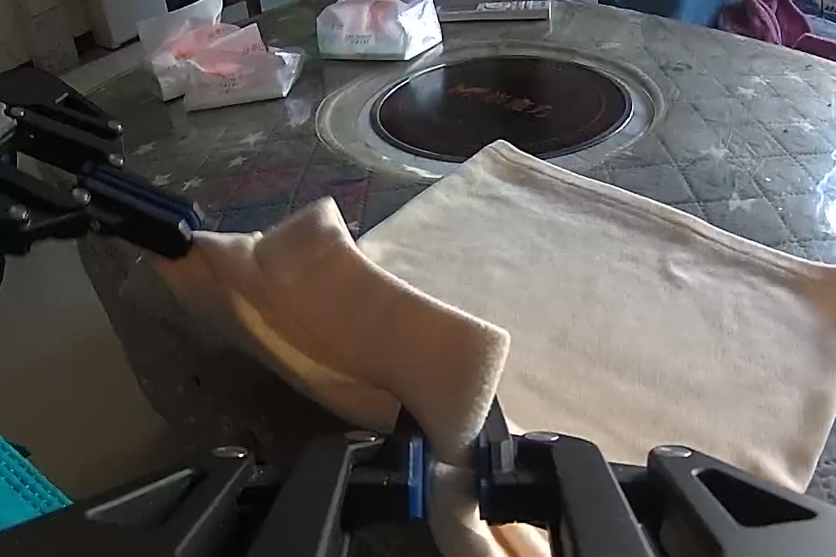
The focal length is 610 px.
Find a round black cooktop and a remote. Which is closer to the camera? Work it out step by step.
Round black cooktop: at (445, 112), depth: about 53.2 cm
Remote: at (490, 10), depth: about 72.8 cm
Compare the depths: 53.2 < 72.8
Closer: round black cooktop
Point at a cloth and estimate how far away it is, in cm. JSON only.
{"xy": [765, 13], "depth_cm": 133.9}
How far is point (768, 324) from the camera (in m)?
0.282
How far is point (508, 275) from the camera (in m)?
0.334
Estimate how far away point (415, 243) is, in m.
0.362
